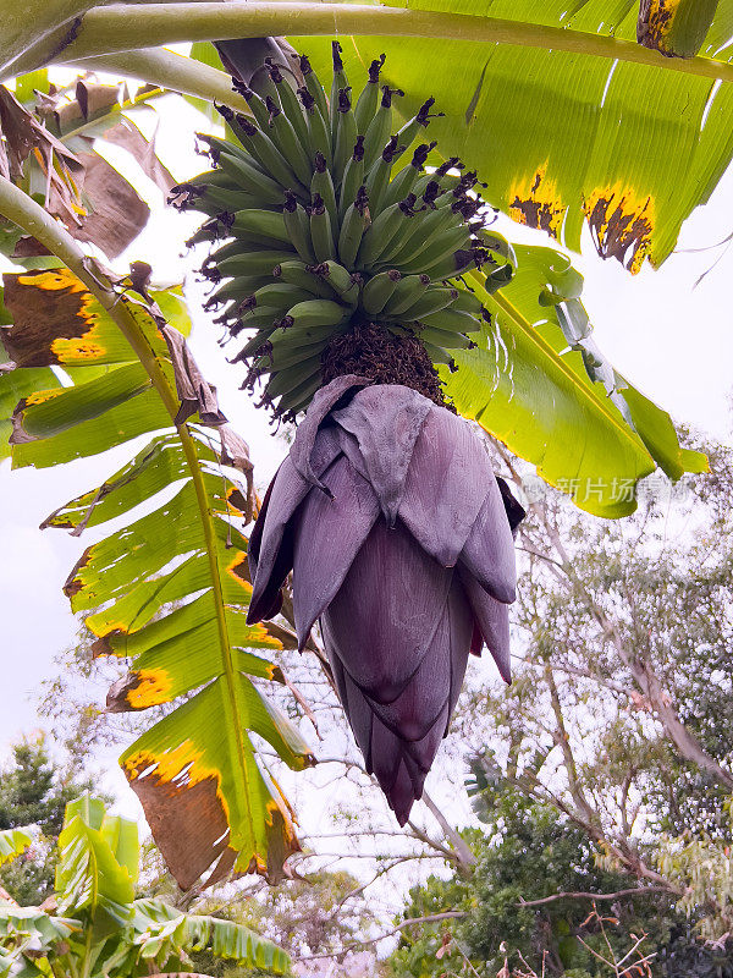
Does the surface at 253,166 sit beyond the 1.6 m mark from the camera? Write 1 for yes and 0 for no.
0
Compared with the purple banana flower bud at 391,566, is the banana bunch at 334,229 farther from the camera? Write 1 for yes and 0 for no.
1
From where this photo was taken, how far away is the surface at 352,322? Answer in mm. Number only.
1097
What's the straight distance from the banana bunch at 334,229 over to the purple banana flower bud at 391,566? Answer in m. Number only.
0.385
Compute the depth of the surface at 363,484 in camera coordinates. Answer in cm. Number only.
91.9
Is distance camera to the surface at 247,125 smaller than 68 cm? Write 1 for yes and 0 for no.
0
